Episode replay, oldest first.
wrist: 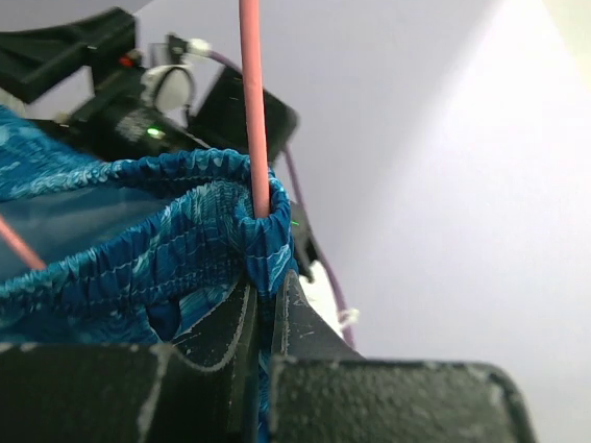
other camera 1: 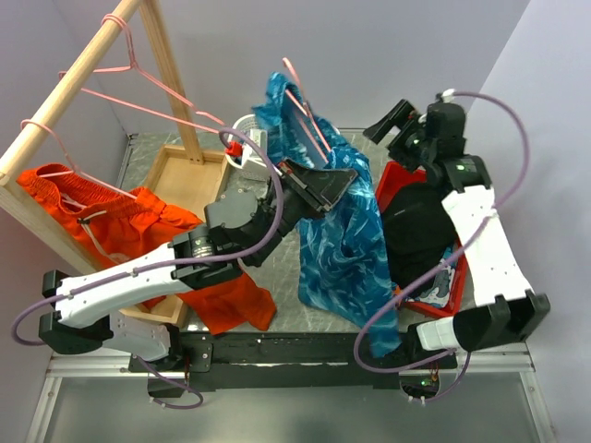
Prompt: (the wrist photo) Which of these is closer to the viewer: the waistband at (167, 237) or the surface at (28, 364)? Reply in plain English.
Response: Comparing the waistband at (167, 237) and the surface at (28, 364), the smaller distance from the camera belongs to the surface at (28, 364).

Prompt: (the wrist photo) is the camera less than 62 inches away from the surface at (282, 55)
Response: Yes.

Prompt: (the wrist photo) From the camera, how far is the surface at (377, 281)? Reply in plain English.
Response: The distance between the lens and the surface at (377, 281) is 26.1 inches.

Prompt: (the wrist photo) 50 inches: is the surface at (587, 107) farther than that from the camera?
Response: No.

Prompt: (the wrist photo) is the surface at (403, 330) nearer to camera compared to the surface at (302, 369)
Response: No.

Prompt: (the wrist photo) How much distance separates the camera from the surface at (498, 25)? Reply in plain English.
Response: In camera coordinates, the surface at (498, 25) has a depth of 24.8 inches.

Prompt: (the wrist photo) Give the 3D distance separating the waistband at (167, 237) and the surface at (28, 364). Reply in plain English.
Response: The distance of the waistband at (167, 237) from the surface at (28, 364) is about 4.4 inches.

